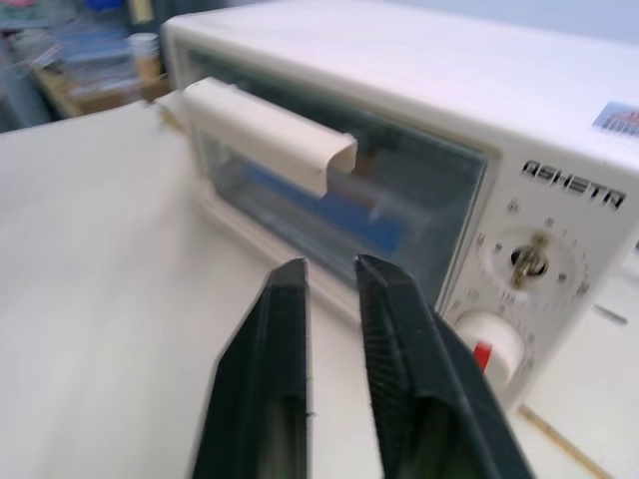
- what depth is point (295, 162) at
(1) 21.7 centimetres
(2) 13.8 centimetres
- (1) 21.7 centimetres
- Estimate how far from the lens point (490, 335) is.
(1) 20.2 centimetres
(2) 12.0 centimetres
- (1) 20.2 centimetres
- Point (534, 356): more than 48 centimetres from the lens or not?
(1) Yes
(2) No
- (2) No
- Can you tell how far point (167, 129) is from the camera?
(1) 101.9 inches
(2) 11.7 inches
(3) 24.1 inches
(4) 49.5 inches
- (3) 24.1 inches
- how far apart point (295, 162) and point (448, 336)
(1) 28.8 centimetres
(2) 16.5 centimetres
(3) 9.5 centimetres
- (2) 16.5 centimetres
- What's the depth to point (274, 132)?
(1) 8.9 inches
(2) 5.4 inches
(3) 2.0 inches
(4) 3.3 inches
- (1) 8.9 inches
